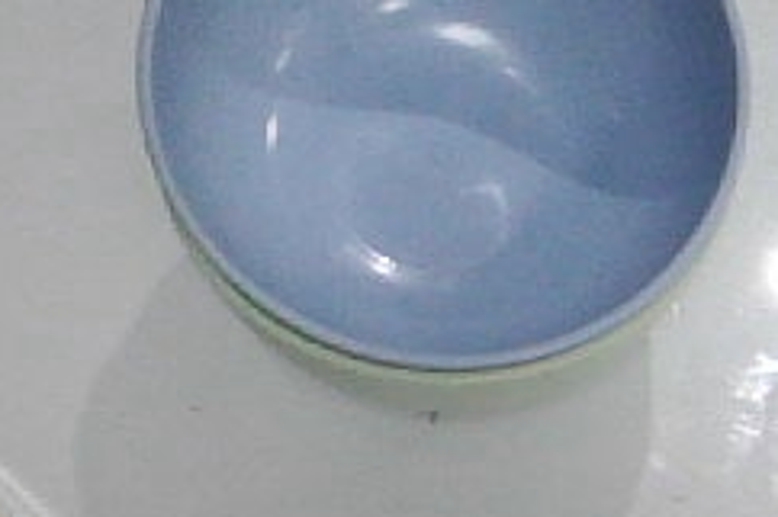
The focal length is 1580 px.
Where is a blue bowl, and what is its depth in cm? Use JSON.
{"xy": [438, 72], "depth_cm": 41.2}
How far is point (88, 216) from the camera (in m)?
0.42
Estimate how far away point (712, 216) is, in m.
0.35
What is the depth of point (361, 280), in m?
0.40
